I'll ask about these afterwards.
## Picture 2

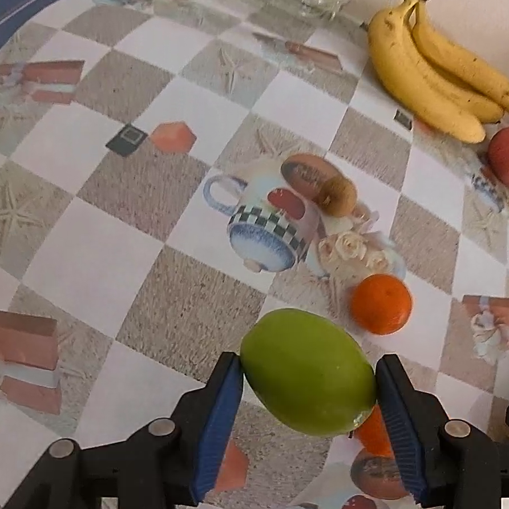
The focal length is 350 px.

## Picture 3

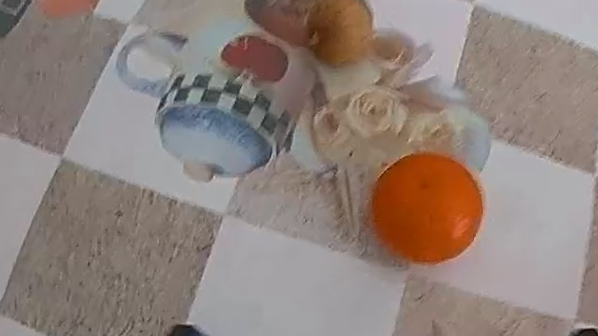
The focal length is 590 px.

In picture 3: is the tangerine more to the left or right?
right
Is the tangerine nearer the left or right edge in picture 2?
right
